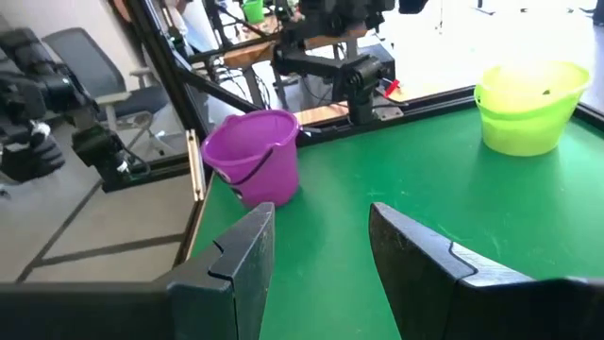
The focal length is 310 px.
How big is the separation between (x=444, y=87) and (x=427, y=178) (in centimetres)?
33.7

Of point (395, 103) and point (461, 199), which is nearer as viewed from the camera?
point (461, 199)

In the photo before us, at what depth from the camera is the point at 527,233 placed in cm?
39.2

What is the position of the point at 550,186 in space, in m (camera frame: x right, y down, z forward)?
(0.364, 0.025, 0.443)

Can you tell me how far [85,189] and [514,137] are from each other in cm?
326.5

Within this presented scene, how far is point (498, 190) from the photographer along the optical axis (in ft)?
1.513

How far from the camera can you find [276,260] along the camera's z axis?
45.3 cm

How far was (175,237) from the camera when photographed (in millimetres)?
1917

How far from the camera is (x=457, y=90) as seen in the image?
713 millimetres

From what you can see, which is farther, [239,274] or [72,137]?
[72,137]

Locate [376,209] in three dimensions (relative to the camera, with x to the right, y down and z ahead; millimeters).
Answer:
(24, 13, 100)

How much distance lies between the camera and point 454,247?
0.236 ft

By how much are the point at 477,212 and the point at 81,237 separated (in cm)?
255.6

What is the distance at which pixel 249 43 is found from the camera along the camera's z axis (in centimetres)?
176.0

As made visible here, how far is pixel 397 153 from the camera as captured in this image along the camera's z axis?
1.955 feet

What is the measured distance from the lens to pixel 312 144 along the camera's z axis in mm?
698

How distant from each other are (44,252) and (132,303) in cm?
280.4

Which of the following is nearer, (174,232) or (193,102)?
(193,102)

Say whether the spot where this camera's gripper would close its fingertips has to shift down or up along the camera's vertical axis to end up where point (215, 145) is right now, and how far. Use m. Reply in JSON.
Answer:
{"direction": "up", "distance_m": 0.060}

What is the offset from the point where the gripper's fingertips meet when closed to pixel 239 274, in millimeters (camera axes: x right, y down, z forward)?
(-23, 3, -46)

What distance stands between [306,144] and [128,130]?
246.2cm

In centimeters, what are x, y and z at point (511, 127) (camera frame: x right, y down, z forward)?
(33.0, -6.5, 47.8)

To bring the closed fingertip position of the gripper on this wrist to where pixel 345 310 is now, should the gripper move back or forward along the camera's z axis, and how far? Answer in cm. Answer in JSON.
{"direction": "forward", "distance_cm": 25.8}

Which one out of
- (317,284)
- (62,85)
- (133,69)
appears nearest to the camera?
(317,284)

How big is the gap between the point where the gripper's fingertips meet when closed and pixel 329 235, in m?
0.370

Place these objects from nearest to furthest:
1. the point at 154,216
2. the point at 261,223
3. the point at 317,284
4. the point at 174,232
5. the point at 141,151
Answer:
the point at 261,223 < the point at 317,284 < the point at 174,232 < the point at 154,216 < the point at 141,151

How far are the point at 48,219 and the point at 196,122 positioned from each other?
2649mm
